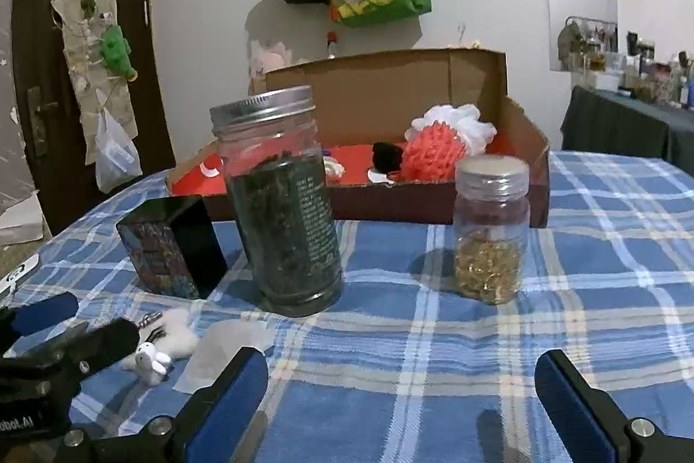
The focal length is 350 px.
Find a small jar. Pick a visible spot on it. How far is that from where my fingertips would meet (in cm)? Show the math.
Where the fingertips would meet: at (401, 351), depth ≈ 12.9 cm
Small jar: at (491, 222), depth ≈ 17.8 cm
Forward = object depth - fingertip depth = 17.8 - 12.9 = 4.9 cm
Right of the fingertips ≈ 4.8 cm
Down from the fingertips ≈ -5.4 cm
Distance = sqrt(forward^2 + right^2 + down^2) = sqrt(4.9^2 + 4.8^2 + (-5.4)^2) = 8.7 cm
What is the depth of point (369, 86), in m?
0.47
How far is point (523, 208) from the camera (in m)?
0.18
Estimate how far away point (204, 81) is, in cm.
128.6
